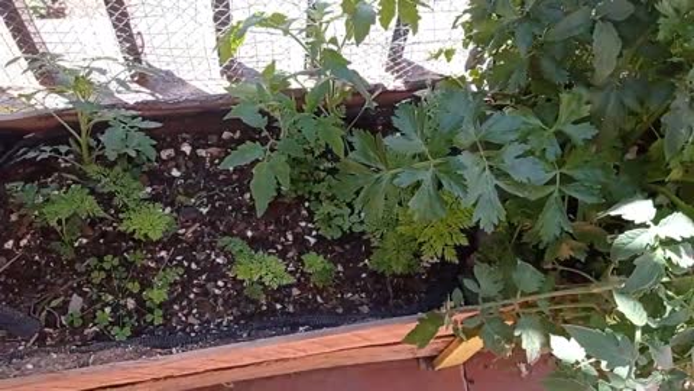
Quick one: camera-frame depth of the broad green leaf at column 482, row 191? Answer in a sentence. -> The distance from the camera to the broad green leaf at column 482, row 191 is 1.66 metres.
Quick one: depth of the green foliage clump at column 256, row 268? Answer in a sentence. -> The distance from the camera to the green foliage clump at column 256, row 268 is 1.96 metres.
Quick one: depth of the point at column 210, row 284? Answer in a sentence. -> The distance from the camera to the point at column 210, row 284 is 1.97 metres.
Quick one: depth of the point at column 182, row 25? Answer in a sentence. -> The distance from the camera to the point at column 182, row 25 is 2.08 metres.
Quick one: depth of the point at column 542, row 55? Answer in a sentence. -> The distance from the camera to the point at column 542, row 55 is 1.74 metres.
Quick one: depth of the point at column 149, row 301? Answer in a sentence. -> The distance from the camera to the point at column 149, row 301 is 1.94 metres.
